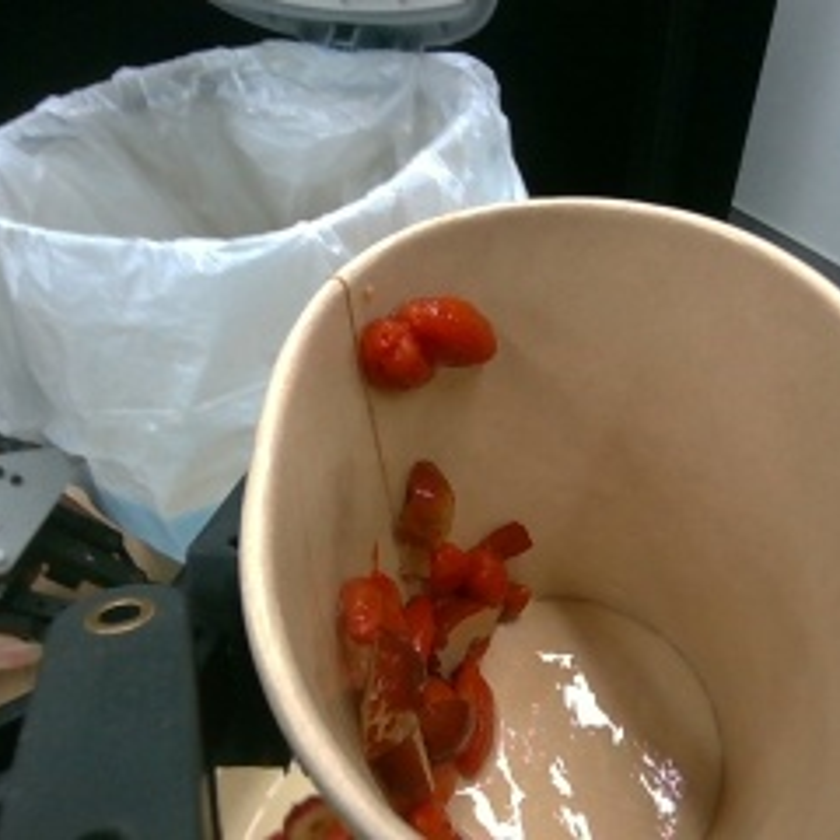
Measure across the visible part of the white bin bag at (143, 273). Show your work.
Physical size: about 23.7 cm
Endpoints: (0, 427), (352, 52)
Size in pixels = sqrt((352 - 0)^2 + (427 - 52)^2) = 514 px
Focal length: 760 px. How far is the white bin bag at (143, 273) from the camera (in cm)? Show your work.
Depth = focal length * physical size / size in pixels = 760 * 23.7 / 514 = 35.0 cm
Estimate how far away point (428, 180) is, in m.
0.268
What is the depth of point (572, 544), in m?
0.161
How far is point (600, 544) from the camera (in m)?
0.158
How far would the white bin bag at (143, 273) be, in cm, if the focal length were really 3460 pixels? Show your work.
Depth = focal length * physical size / size in pixels = 3460 * 23.7 / 514 = 159.5 cm
